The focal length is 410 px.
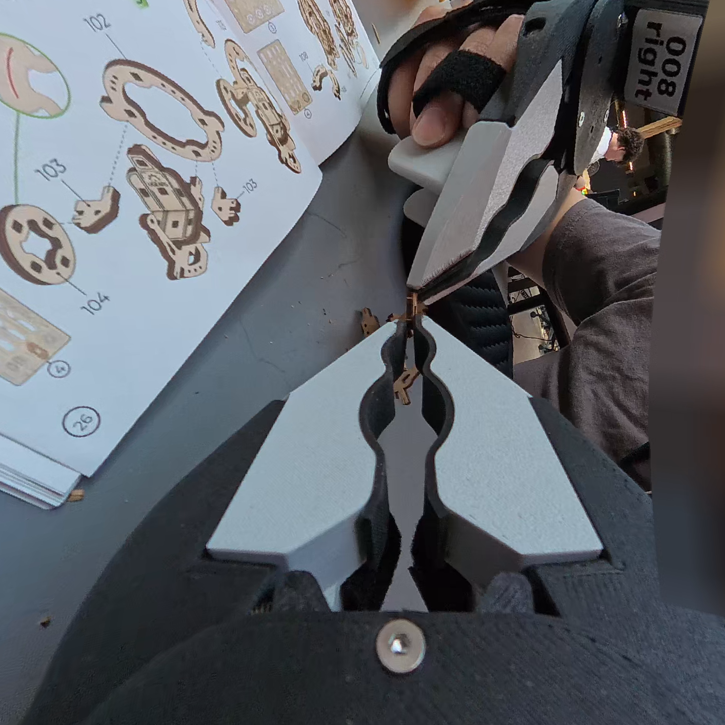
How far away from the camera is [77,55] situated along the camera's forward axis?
0.099 m

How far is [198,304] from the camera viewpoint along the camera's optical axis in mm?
117

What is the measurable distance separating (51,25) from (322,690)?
0.134 metres

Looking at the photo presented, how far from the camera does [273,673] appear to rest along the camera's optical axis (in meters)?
0.050

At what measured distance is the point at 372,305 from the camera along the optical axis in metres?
0.210

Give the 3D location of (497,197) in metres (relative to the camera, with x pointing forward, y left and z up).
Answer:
(0.147, -0.051, 0.061)

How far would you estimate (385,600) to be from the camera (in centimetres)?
17.5

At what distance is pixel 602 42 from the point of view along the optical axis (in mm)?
158

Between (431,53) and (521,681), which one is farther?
(431,53)

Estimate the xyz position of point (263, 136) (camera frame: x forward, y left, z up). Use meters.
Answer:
(0.139, 0.031, 0.074)

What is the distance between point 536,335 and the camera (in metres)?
3.828

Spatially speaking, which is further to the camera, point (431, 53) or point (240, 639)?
point (431, 53)

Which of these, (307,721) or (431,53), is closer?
(307,721)

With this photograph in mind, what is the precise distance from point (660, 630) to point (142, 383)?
4.33 inches

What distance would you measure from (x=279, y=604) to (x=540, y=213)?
0.189 meters

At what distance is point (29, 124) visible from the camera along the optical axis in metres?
0.092

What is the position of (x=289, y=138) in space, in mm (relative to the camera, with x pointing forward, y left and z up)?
(153, 25, 81)

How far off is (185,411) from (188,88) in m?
0.088

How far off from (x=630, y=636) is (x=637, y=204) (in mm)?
807

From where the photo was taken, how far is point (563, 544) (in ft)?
0.202
